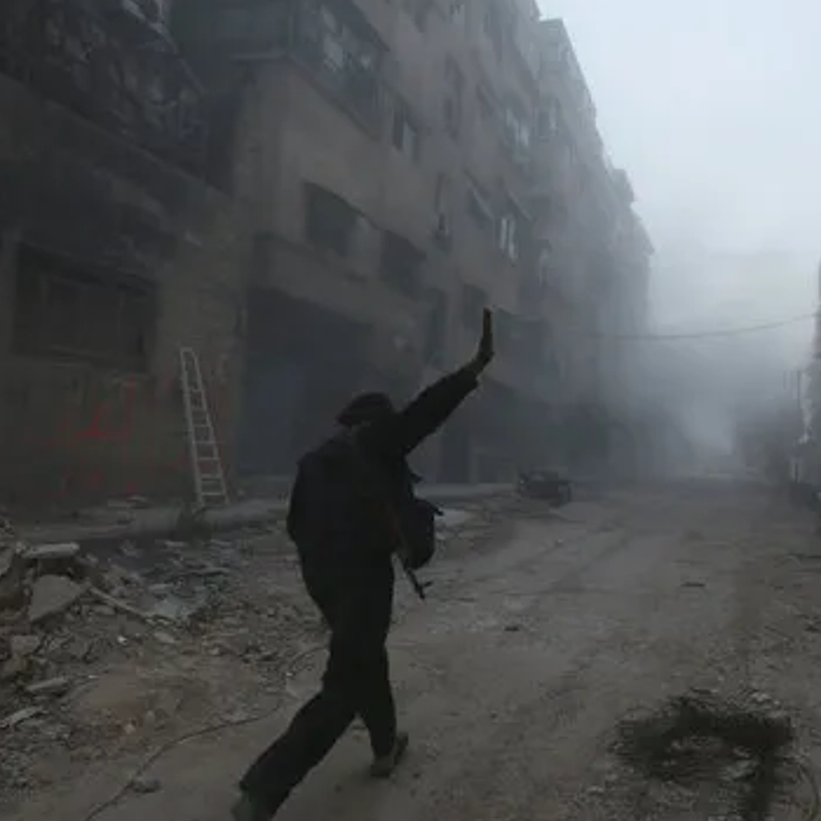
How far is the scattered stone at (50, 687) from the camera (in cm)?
398.4
